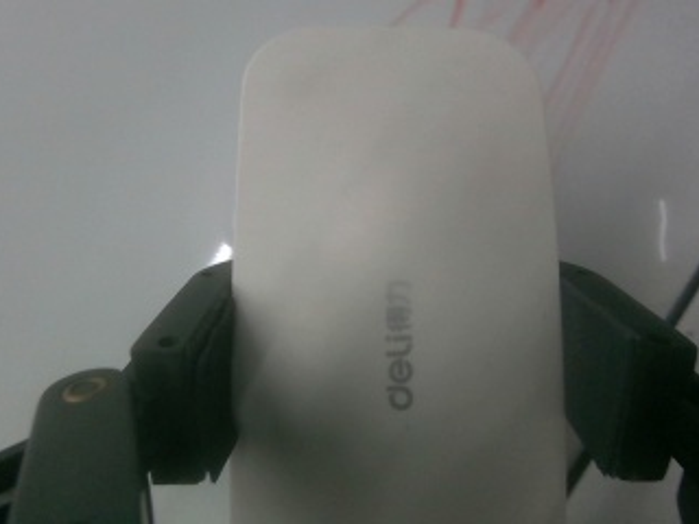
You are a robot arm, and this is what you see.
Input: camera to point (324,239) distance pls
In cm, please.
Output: Maybe 9 cm.
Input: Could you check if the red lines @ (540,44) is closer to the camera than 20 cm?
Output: Yep
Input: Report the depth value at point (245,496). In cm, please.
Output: Close to 8 cm.
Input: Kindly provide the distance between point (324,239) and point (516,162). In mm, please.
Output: Around 39 mm.
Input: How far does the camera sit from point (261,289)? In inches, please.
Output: 3 in from the camera.
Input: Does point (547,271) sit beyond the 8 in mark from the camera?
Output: Nope
